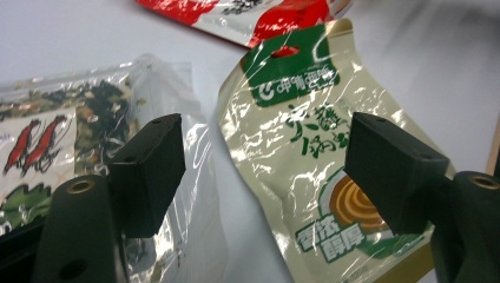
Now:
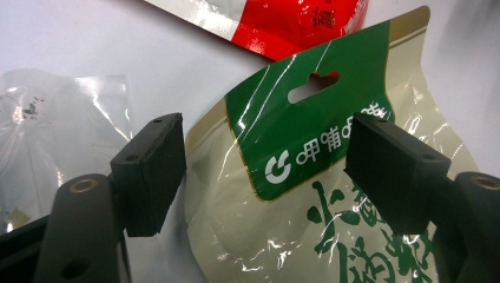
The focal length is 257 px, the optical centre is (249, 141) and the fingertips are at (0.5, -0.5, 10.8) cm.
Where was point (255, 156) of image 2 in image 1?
[254, 82]
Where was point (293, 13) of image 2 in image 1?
[280, 29]
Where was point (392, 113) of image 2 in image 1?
[337, 74]
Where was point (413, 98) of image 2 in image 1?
[352, 68]
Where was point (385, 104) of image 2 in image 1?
[332, 68]
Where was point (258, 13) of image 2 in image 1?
[262, 31]
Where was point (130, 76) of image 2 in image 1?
[192, 62]
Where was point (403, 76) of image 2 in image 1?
[345, 55]
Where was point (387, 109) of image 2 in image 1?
[334, 71]
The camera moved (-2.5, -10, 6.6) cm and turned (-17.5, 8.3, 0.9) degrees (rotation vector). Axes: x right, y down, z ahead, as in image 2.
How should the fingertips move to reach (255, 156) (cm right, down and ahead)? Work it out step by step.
Match in image 1: (254, 82)
Lens distortion: small
Without the rotation = (254, 82) rotated by (17.5, -8.3, -0.9) degrees = (213, -11)
Shift in y = -11 - 156 = -167 px
Pixels from centre = -11 - 141 = -152 px
Depth = (focal length * move down - pixels from centre * move ahead) / shift = (257 * (-10) - (-152) * 6.6) / (-167) = (-2570 - (-1003.2)) / (-167) = -1566.8 / (-167) = 9.4 cm
Right of the camera = (x - centre x) * depth / focal length = (255 - 249) * 9.4 / 257 = 0.2 cm
Down from the camera = (y - centre y) * depth / focal length = (156 - 141) * 9.4 / 257 = 0.5 cm
From the fingertips = (right, down, depth) - fingertips = (0.2, 0.5, 9.4) - (0.5, -0.5, 10.8) = (-0.3, 1.0, -1.4) cm
Between the fingers? yes
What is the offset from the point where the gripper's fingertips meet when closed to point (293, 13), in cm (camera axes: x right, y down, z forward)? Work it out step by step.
Match in image 1: (280, 29)
Lens distortion: small
Without the rotation = (280, 29) rotated by (17.5, -8.3, -0.9) degrees = (242, -82)
Shift in y = -82 - 13 = -95 px
Pixels from centre = -82 - 141 = -223 px
Depth = (focal length * move down - pixels from centre * move ahead) / shift = (257 * (-10) - (-223) * 6.6) / (-95) = (-2570 - (-1471.8)) / (-95) = -1098.2 / (-95) = 11.6 cm
Right of the camera = (x - centre x) * depth / focal length = (293 - 249) * 11.6 / 257 = 2.0 cm
Down from the camera = (y - centre y) * depth / focal length = (13 - 141) * 11.6 / 257 = -5.8 cm
From the fingertips = (right, down, depth) - fingertips = (2.0, -5.8, 11.6) - (0.5, -0.5, 10.8) = (1.5, -5.3, 0.8) cm
Between the fingers? no
